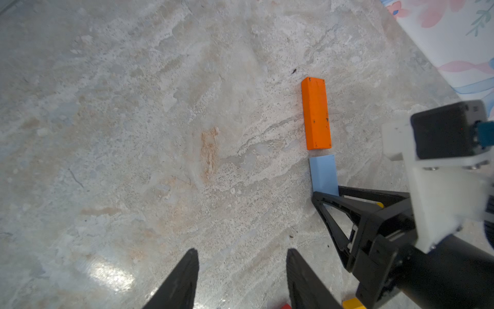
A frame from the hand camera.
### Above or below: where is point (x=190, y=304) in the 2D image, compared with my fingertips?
Point (x=190, y=304) appears below the fingertips in the 2D image.

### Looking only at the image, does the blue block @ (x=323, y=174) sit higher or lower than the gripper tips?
In the image, the blue block @ (x=323, y=174) appears higher than the gripper tips.

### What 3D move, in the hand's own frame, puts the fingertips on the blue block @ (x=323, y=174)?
The fingertips will meet the blue block @ (x=323, y=174) after a gripper-frame move of 10.0 cm right, 2.7 cm down and 12.1 cm forward.

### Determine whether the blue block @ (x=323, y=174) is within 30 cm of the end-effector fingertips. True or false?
true

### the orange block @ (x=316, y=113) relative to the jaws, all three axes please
I'd say 9.4 cm right, 3.4 cm up and 15.9 cm forward.

